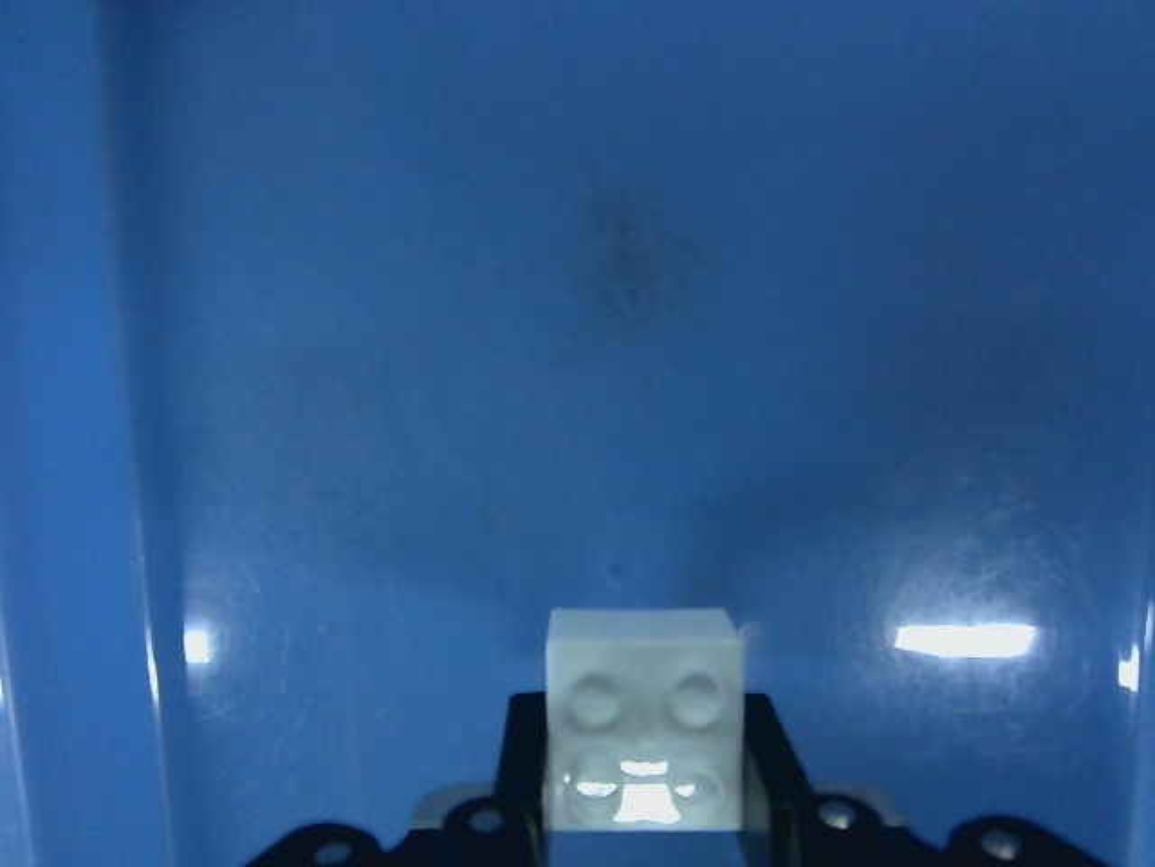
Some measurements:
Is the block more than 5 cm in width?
no

